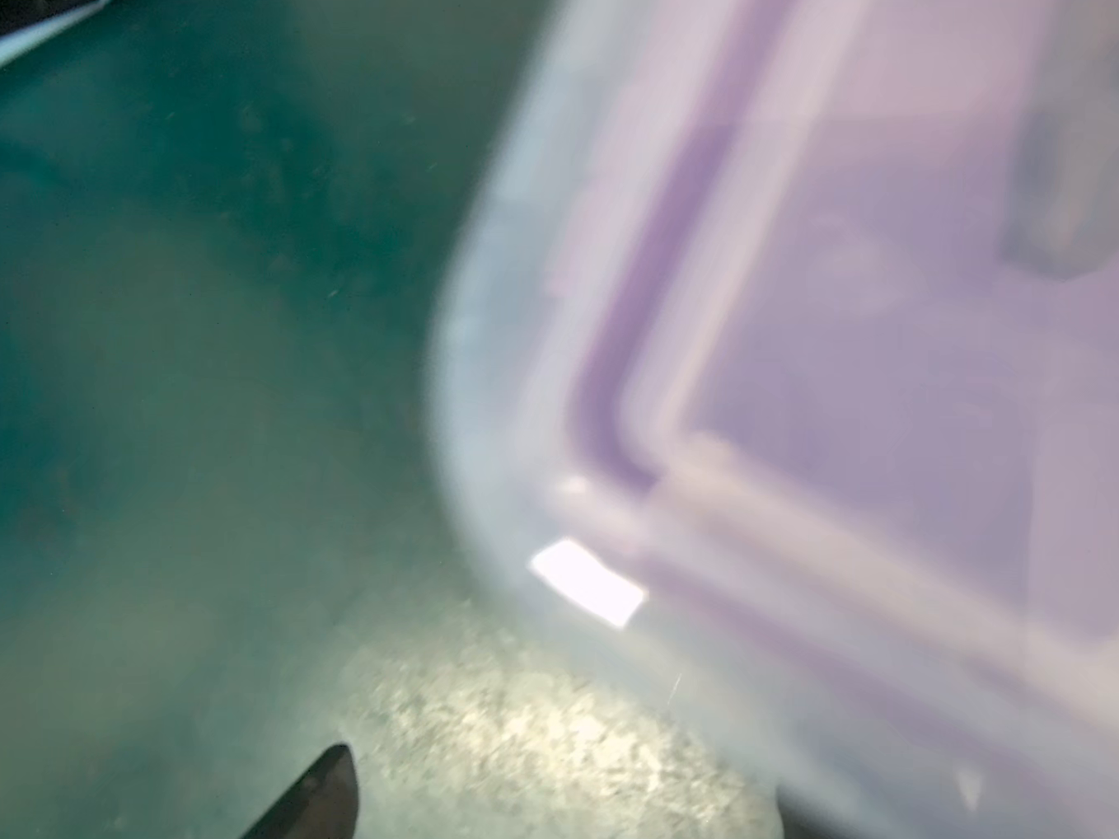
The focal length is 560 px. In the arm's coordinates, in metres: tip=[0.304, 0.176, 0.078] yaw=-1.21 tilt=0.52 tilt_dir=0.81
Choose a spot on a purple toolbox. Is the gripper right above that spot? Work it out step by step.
Purple toolbox: at (951, 367)
Going straight down, the gripper lands at: (606, 656)
Offset right in the image ≈ 0.087 m
Offset up in the image ≈ 0.076 m
Image right, in the arm's axes = (cos(yaw), sin(yaw)) = (cos(-1.21), sin(-1.21)) = (0.353, -0.936)
Image up, in the arm's axes = (-sin(yaw), cos(yaw)) = (0.936, 0.353)
Move = offset right × image right + offset up × image up = 0.087 × (0.353, -0.936) + 0.076 × (0.936, 0.353) = (0.102, -0.055) m
New position = tip + move = (0.304, 0.176) + (0.102, -0.055) = (0.406, 0.121) m
Length of the move = √(0.102² + (-0.055)²) = 0.116 m
Lined up (within 0.02 m)? 0.116 ≥ 0.02, so no
